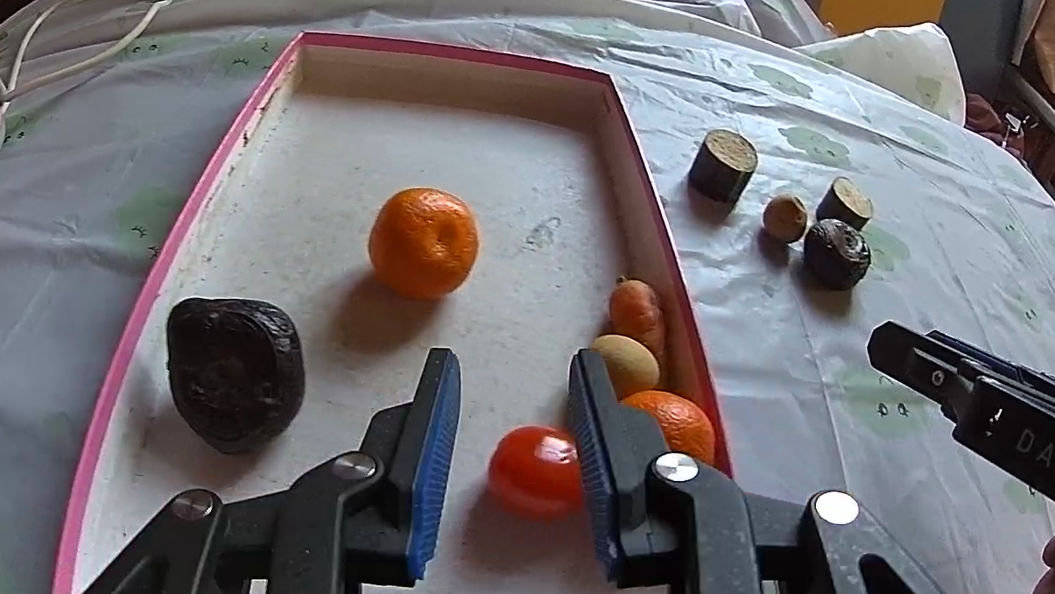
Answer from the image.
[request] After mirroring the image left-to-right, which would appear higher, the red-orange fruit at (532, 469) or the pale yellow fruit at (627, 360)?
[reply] the pale yellow fruit
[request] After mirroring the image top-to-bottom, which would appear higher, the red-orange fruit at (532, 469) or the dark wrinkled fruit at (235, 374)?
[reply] the red-orange fruit
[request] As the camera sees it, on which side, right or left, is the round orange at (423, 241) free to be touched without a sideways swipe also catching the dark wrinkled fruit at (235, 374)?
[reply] right
